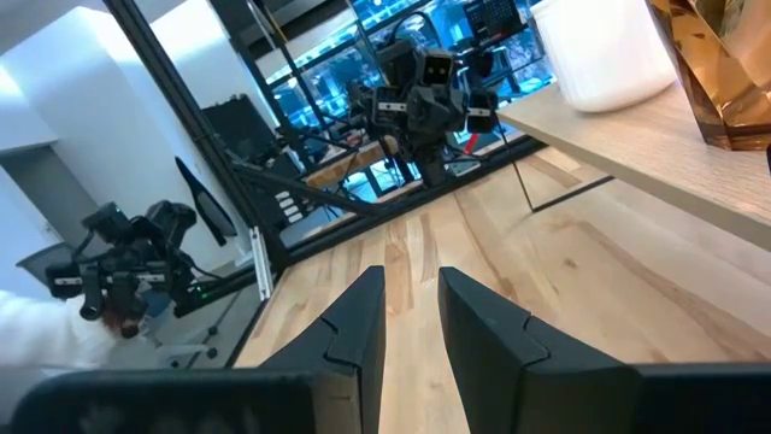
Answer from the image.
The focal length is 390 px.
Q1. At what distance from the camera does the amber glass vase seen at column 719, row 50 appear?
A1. about 167 mm

